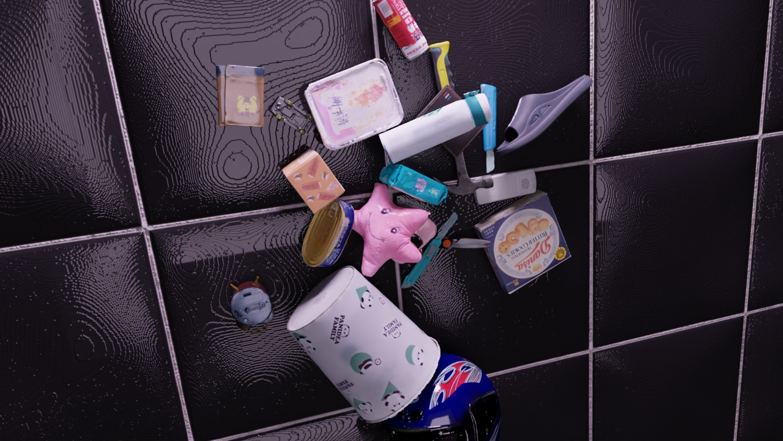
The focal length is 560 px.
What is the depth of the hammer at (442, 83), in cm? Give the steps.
Edges: (437, 42), (473, 192)
True size parallel to the image plane ≈ 32.8 cm
Size in the image = √((473 - 437)² + (192 - 42)²) = 154 px
Depth = focal length × true size / size in the image = 560 × 32.8 / 154 = 119.3 cm
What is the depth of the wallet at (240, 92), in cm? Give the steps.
Edges: (240, 65), (240, 125)
True size parallel to the image plane ≈ 11.6 cm
Size in the image = 125 - 65 = 60 px
Depth = focal length × true size / size in the image = 560 × 11.6 / 60 = 108.3 cm
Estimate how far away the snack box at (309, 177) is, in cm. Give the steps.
Edges: (296, 158), (329, 202)
True size parallel to the image plane ≈ 11.0 cm
Size in the image = √((329 - 296)² + (202 - 158)²) = 55 px
Depth = focal length × true size / size in the image = 560 × 11.0 / 55 = 112.0 cm
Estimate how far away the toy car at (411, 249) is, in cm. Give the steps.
Edges: (429, 218), (402, 263)
True size parallel to the image plane ≈ 11.3 cm
Size in the image = √((429 - 402)² + (263 - 218)²) = 52 px
Depth = focal length × true size / size in the image = 560 × 11.3 / 52 = 121.7 cm
